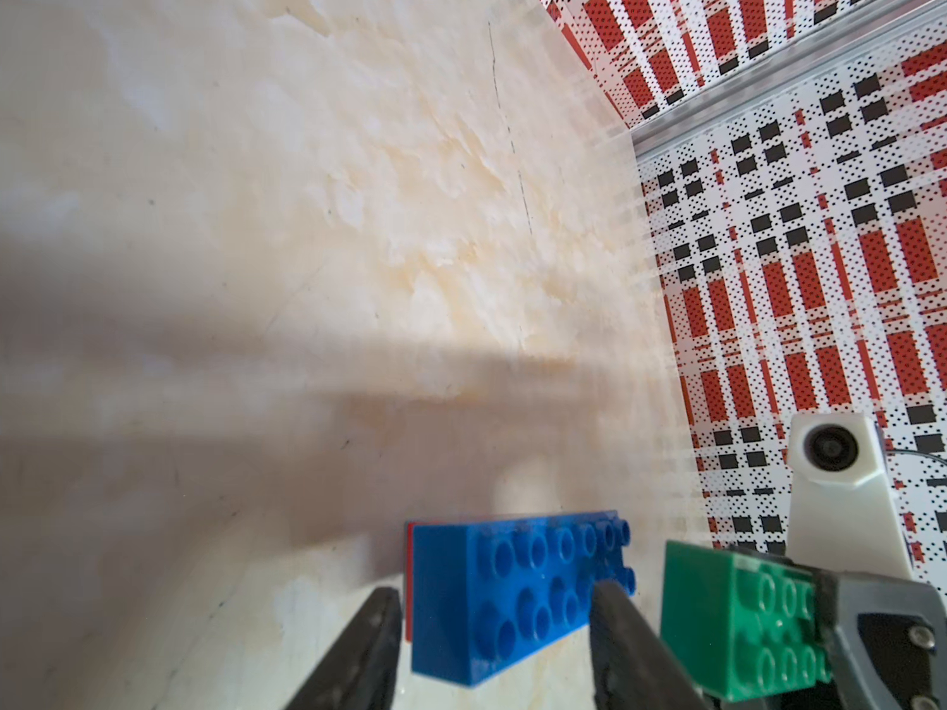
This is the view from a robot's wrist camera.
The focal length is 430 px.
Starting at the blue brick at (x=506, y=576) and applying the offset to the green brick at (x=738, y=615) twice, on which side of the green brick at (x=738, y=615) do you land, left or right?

right

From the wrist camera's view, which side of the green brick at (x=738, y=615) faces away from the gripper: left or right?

right

